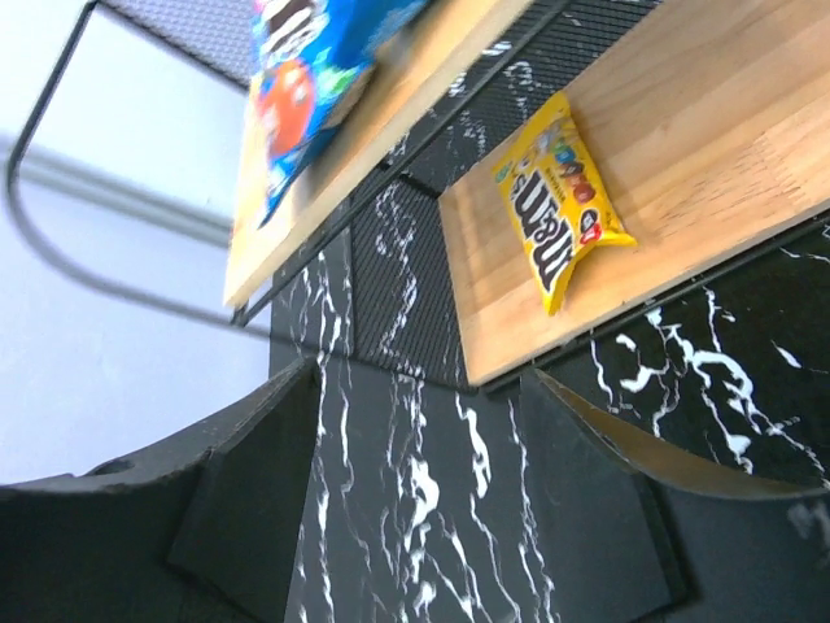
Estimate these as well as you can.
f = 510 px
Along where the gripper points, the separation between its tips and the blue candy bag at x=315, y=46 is 8.5 centimeters.
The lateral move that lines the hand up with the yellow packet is 7.2 centimeters right.
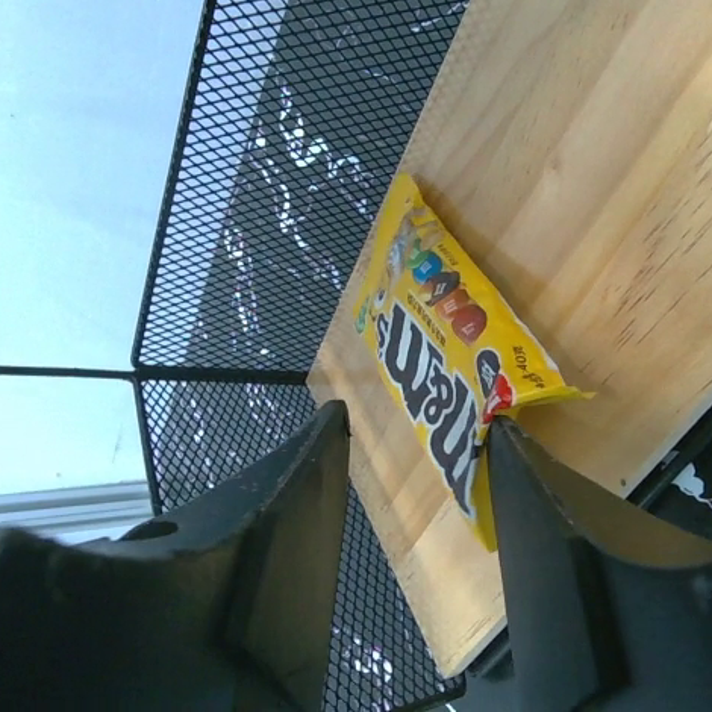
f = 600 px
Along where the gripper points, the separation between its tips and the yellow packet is 2.3 centimeters.
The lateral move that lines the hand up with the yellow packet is 1.3 centimeters right.
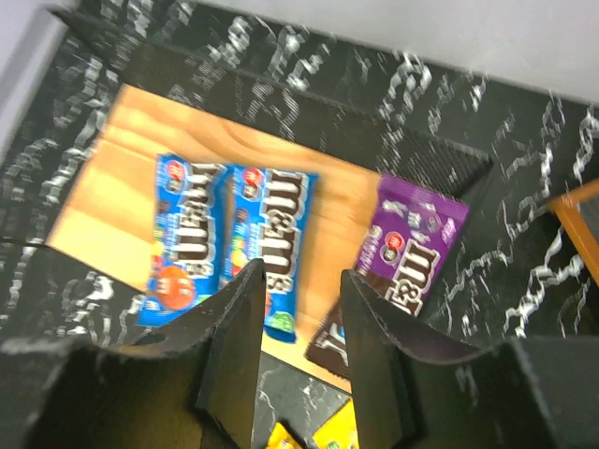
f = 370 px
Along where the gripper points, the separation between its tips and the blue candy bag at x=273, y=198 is 9.8 centimeters.
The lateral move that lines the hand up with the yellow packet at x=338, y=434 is 3.9 centimeters right.
